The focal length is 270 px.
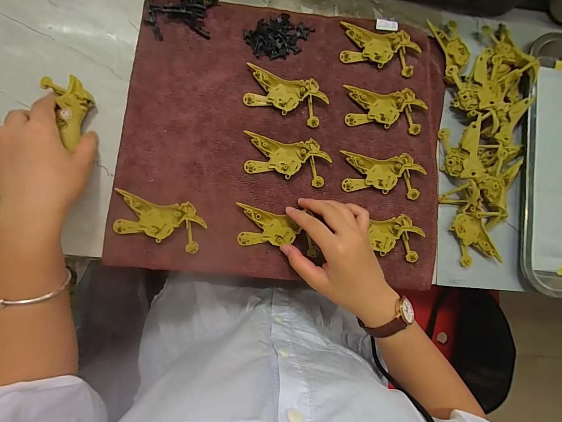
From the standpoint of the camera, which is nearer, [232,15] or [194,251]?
[194,251]

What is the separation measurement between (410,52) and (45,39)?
456mm

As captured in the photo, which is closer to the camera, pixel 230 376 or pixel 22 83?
pixel 230 376

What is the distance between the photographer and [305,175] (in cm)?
33.3

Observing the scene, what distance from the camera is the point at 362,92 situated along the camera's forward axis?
0.340m

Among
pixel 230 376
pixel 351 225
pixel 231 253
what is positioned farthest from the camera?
pixel 231 253

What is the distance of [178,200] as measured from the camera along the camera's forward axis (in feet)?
1.044

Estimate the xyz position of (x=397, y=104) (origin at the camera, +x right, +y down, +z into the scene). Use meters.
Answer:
(0.149, -0.136, 0.348)

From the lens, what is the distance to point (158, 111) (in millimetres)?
325

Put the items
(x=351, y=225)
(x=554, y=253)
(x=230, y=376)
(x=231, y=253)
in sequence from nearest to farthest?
(x=230, y=376), (x=351, y=225), (x=231, y=253), (x=554, y=253)

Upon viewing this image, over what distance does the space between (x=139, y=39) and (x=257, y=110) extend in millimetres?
167

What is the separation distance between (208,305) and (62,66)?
0.350m

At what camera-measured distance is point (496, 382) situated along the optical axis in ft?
1.806

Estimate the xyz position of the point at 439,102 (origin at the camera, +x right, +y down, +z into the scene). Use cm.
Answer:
(21.0, -14.4, 36.1)

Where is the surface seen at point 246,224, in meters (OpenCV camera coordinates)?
(-0.040, 0.016, 0.321)

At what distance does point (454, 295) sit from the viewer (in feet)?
2.063

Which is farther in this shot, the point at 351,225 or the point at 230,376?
the point at 351,225

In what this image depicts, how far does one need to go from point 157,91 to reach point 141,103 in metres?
0.024

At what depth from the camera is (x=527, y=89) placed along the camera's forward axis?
1.178 ft

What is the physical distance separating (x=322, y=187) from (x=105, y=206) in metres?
0.256

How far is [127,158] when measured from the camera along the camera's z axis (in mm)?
316

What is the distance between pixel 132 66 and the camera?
329 millimetres

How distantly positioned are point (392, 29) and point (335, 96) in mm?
119
